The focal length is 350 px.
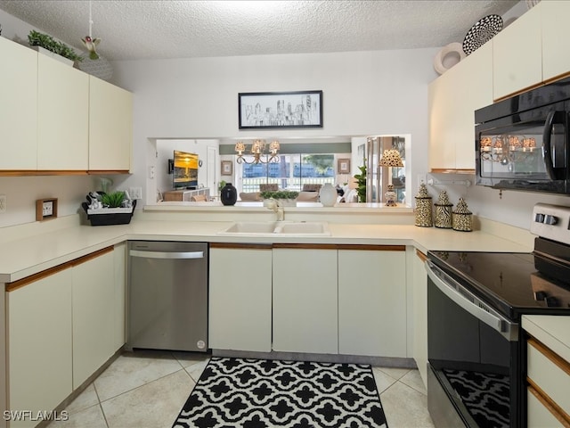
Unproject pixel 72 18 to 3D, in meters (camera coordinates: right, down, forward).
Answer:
(-1.33, -1.23, 2.18)

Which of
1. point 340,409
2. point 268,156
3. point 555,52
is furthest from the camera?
point 268,156

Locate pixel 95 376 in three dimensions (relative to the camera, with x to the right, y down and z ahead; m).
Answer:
(-1.15, 0.99, 2.10)

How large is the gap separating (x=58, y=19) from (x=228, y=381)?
2492mm

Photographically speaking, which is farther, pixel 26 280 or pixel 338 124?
pixel 338 124

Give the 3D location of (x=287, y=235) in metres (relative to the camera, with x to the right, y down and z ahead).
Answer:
(0.01, 0.14, 2.22)

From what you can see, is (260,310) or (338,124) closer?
(260,310)

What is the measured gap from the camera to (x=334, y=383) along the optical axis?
2.07 m

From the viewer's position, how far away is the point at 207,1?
1962mm

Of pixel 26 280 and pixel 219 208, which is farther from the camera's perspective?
pixel 219 208

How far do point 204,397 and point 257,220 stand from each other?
1363mm

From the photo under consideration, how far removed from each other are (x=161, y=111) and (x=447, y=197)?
7.75 ft

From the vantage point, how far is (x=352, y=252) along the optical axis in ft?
7.19

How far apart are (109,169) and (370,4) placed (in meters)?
2.11

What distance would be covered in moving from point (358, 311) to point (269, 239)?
28.7 inches

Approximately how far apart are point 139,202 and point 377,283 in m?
2.06

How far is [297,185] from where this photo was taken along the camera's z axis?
33.6 feet

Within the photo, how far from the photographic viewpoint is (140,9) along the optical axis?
81.2 inches

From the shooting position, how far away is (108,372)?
2178mm

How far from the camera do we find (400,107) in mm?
2701

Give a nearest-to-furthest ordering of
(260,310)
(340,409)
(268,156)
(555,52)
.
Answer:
(555,52) < (340,409) < (260,310) < (268,156)

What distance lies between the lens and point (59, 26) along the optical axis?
7.52ft

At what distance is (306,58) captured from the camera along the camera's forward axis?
275 centimetres
